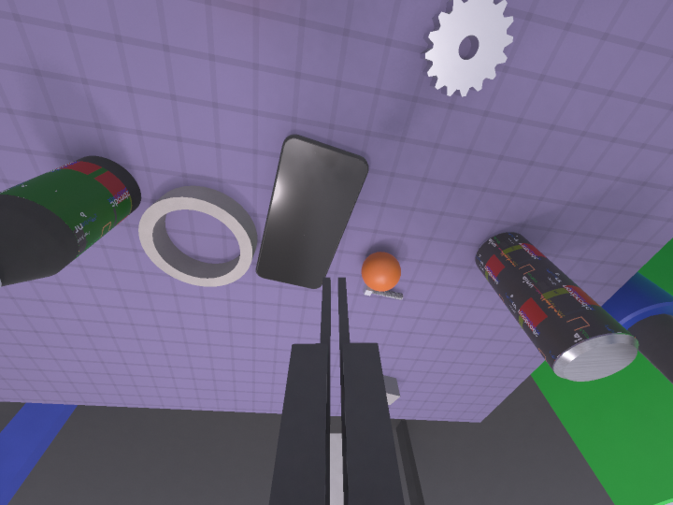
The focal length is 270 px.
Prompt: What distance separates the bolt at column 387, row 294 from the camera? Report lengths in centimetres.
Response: 31.6

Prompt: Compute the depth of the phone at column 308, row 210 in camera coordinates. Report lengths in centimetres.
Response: 25.2

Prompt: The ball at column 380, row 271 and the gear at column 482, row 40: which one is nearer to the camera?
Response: gear

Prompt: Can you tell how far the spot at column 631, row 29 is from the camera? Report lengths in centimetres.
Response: 18.9

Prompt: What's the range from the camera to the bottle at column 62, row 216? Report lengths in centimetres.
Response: 17.3

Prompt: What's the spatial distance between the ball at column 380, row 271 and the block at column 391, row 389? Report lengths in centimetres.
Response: 24.8

